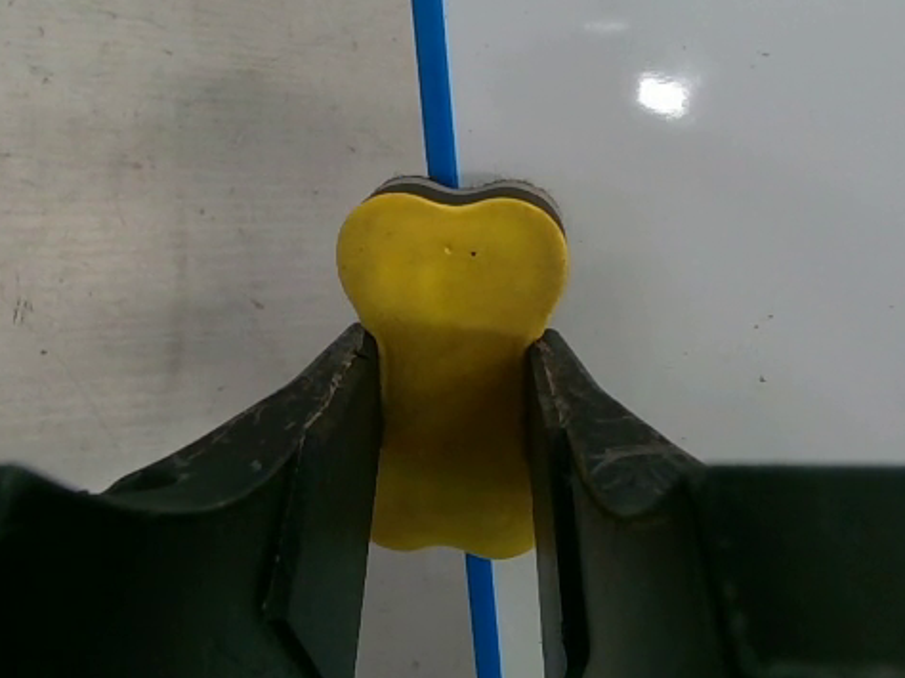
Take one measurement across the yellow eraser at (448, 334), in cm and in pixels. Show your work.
True span ≈ 6.8 cm
Opposite edges: (439, 544), (455, 182)
Span in the image = √((455 - 439)² + (544 - 182)²) = 362 px
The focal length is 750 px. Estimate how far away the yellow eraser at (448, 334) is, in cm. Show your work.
Depth = focal length · true span / span in the image = 750 · 6.8 / 362 = 14.1 cm
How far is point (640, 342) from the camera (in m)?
0.146
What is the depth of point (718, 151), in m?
0.138
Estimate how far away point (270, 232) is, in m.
0.248
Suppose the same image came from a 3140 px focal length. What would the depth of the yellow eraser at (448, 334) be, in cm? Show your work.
Depth = focal length · true span / span in the image = 3140 · 6.8 / 362 = 59.0 cm
